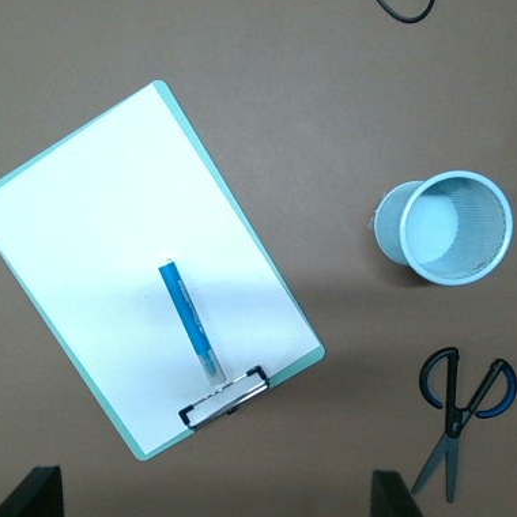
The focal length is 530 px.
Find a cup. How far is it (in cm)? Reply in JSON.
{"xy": [445, 227], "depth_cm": 50.3}
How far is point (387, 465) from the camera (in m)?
0.54
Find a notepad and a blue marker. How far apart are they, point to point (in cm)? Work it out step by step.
Notepad: pixel (127, 195), depth ≈ 50.3 cm
Blue marker: pixel (169, 275), depth ≈ 49.8 cm
Gap across the image ≈ 8.7 cm
Depth gap = 50.3 − 49.8 = 0.5 cm
Straight-line distance = √(gap across the image² + depth gap²) = √(8.7² + 0.5²) = 8.7 cm
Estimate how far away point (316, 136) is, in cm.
49.8
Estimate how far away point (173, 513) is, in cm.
54.8
